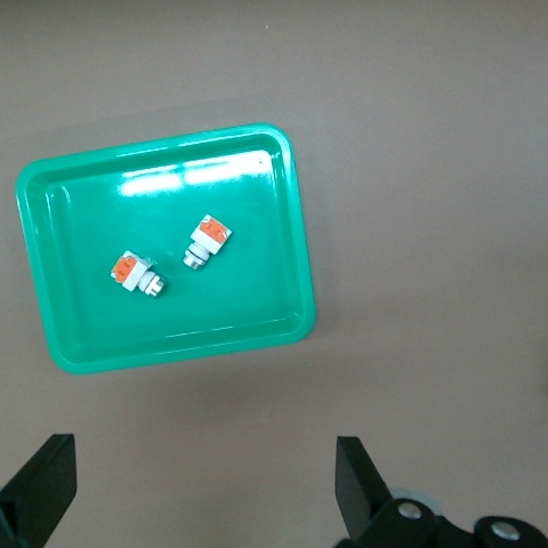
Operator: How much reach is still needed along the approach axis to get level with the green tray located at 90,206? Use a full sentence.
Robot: Along the gripper's pointing direction, the green tray located at 90,206 lies ahead of the fingertips by 40 cm.
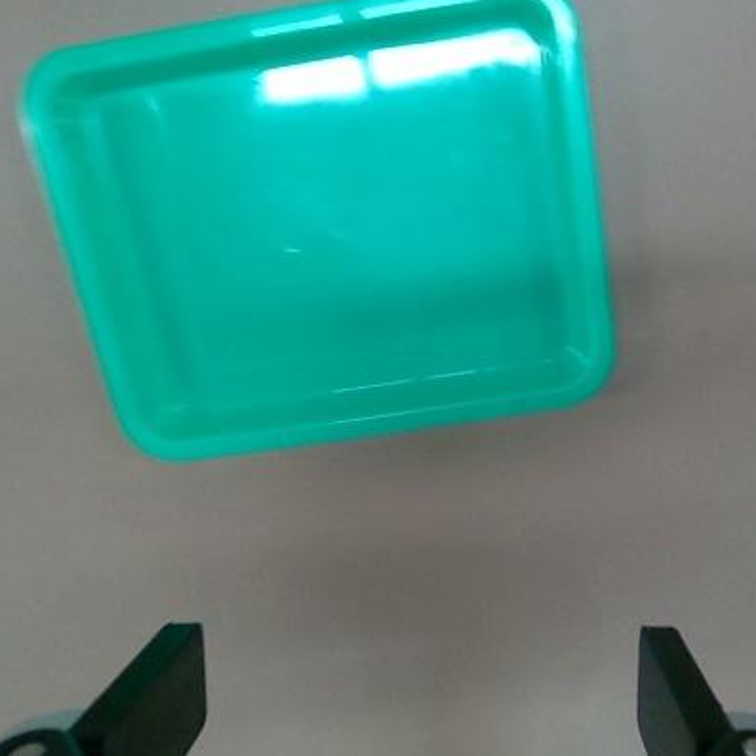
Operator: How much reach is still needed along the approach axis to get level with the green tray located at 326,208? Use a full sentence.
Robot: Along the gripper's pointing direction, the green tray located at 326,208 lies ahead of the fingertips by 33 cm.
